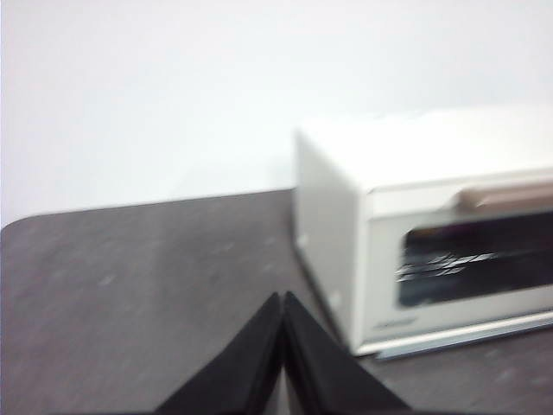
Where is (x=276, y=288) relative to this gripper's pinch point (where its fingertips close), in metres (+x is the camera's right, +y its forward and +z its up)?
(-0.009, 0.387, -0.075)

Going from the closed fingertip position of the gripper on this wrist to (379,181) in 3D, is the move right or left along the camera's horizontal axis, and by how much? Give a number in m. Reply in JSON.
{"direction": "right", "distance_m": 0.073}

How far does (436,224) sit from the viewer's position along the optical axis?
33.0 centimetres

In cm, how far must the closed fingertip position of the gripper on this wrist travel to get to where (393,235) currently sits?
22.3

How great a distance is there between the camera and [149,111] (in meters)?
0.672

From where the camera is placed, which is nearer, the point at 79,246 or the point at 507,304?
the point at 507,304

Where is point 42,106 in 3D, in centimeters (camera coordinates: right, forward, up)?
(-38.8, 63.8, 16.4)

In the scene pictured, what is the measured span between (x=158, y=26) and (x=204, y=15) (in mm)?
74

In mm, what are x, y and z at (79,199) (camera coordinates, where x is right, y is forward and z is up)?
(-370, 715, 16)

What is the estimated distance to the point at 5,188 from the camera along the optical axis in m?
0.680

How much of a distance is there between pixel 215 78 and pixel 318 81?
182 mm

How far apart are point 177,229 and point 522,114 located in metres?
0.517

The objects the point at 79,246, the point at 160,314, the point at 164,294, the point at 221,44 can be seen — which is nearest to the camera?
the point at 160,314

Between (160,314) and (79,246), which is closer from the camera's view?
(160,314)

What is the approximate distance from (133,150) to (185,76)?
0.522 ft

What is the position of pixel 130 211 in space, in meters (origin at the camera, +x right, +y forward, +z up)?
(-0.280, 0.721, -0.006)

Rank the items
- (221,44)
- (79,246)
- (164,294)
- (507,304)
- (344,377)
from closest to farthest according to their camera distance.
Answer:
(344,377)
(507,304)
(164,294)
(79,246)
(221,44)

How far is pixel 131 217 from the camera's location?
69.8cm

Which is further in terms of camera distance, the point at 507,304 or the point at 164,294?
the point at 164,294

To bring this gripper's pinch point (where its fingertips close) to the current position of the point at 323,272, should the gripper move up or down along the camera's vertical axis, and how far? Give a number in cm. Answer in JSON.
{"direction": "down", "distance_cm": 4.1}

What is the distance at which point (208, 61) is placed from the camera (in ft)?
2.157

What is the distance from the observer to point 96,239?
0.630 meters

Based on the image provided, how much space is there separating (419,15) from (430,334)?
553mm

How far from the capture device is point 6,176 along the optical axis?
0.671 meters

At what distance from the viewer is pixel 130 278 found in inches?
21.01

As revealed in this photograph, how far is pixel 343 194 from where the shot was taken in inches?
12.92

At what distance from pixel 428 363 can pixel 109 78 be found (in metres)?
0.614
